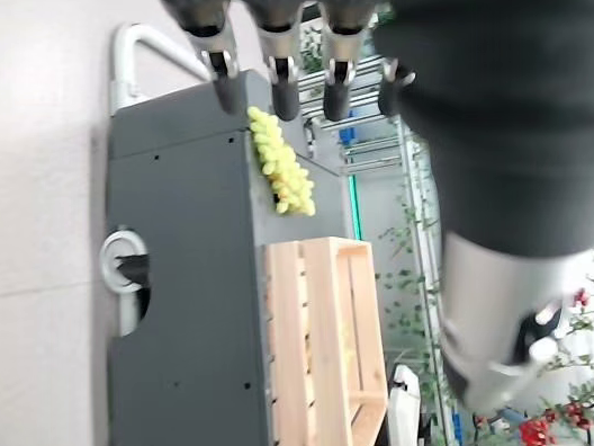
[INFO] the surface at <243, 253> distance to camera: 24.9 inches.
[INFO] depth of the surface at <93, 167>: 31.1 inches.
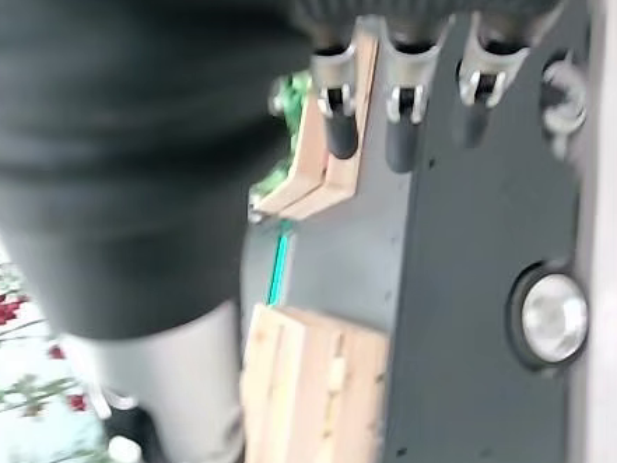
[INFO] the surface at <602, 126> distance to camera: 18.8 inches.
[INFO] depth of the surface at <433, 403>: 15.4 inches.
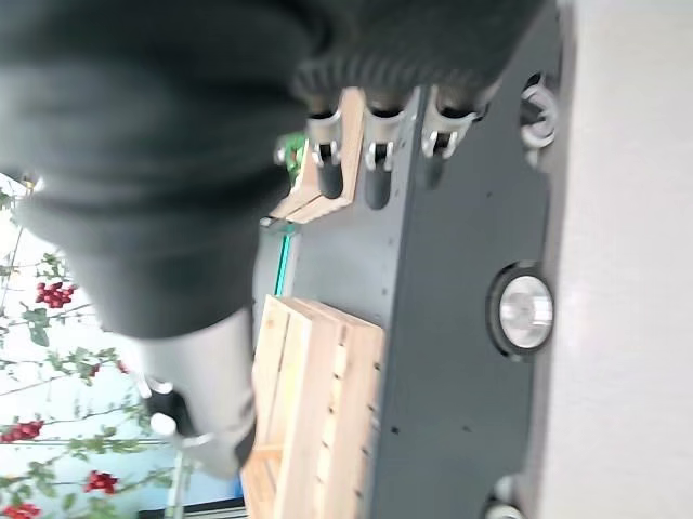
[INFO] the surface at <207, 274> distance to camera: 2.6 inches.
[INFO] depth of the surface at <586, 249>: 15.5 inches.
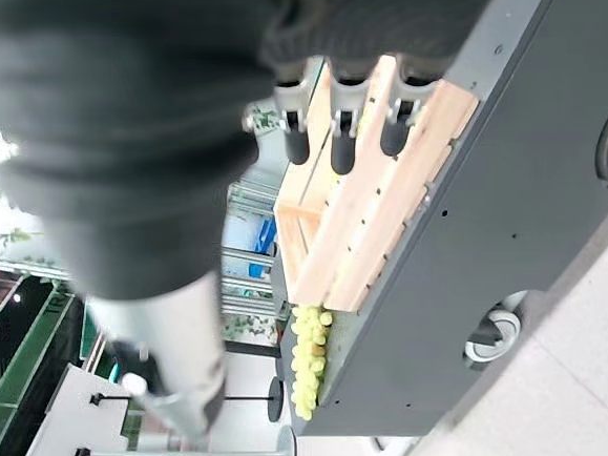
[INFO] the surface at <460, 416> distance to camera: 35.3 inches.
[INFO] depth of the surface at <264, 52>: 2.5 inches.
